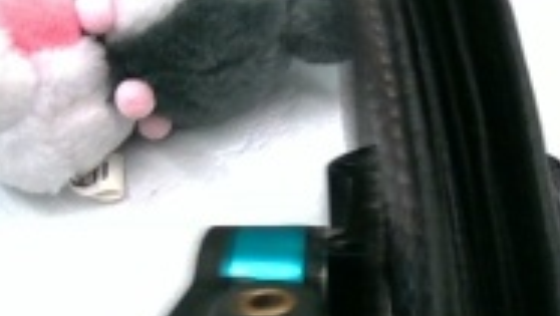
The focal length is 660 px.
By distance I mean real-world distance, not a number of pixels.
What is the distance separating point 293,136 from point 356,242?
0.113m

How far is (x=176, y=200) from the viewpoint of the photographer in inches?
7.51

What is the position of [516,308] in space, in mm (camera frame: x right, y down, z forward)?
(27, 17, 71)

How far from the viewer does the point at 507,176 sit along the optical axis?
0.245 feet

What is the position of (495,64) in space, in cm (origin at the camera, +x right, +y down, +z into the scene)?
(2.6, -1.1, 7.8)

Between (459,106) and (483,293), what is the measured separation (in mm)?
22

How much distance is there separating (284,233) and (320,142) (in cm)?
10.5

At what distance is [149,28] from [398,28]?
0.106m

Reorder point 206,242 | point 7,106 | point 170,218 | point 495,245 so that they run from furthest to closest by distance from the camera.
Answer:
1. point 170,218
2. point 7,106
3. point 206,242
4. point 495,245

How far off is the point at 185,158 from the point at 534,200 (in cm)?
14.0

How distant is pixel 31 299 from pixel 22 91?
2.02 inches

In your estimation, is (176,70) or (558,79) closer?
(176,70)

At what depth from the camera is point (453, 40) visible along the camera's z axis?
0.260 feet

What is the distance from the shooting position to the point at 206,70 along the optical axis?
18.1cm

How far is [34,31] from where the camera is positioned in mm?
171

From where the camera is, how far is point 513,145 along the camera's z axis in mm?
75

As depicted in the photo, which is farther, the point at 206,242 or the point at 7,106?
the point at 7,106

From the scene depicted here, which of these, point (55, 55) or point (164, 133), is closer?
point (55, 55)

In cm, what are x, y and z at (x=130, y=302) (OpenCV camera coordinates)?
(-3.7, 3.6, 16.8)

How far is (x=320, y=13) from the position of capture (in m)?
0.187

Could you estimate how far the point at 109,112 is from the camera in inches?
7.20

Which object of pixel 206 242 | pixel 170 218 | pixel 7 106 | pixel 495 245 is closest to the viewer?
pixel 495 245

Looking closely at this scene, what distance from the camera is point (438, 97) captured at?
3.07 inches
